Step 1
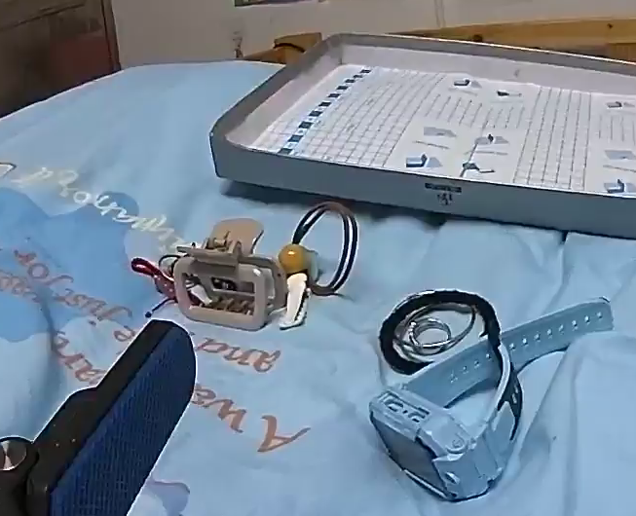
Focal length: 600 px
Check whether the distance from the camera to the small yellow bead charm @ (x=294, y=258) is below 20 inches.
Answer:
yes
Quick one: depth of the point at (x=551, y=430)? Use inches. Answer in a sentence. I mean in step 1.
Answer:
The point at (x=551, y=430) sits 7.9 inches from the camera.
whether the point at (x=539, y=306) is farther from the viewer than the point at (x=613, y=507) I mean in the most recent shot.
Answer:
yes
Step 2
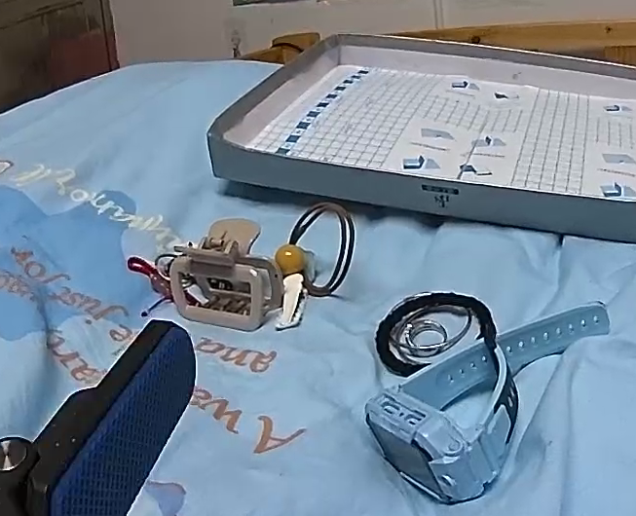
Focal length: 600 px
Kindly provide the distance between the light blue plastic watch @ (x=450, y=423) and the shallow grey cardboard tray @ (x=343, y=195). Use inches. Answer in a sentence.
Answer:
The straight-line distance between the light blue plastic watch @ (x=450, y=423) and the shallow grey cardboard tray @ (x=343, y=195) is 8.7 inches.
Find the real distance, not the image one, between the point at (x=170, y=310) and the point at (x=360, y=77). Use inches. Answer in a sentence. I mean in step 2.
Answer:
The point at (x=170, y=310) and the point at (x=360, y=77) sit about 12.9 inches from each other.
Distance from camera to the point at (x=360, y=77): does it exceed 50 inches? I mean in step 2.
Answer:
no
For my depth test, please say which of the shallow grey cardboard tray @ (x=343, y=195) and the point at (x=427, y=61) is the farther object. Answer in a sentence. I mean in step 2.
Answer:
Of the shallow grey cardboard tray @ (x=343, y=195) and the point at (x=427, y=61), the more remote from the camera is the point at (x=427, y=61).
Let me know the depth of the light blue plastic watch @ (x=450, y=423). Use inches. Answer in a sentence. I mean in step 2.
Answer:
The camera sees the light blue plastic watch @ (x=450, y=423) at a depth of 7.7 inches.
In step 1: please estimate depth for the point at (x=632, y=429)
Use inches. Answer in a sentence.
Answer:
From the look of it, the point at (x=632, y=429) is 7.6 inches from the camera.
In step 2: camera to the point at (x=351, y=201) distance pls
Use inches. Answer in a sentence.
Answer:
The distance between the lens and the point at (x=351, y=201) is 16.5 inches.
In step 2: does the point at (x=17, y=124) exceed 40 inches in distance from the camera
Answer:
no
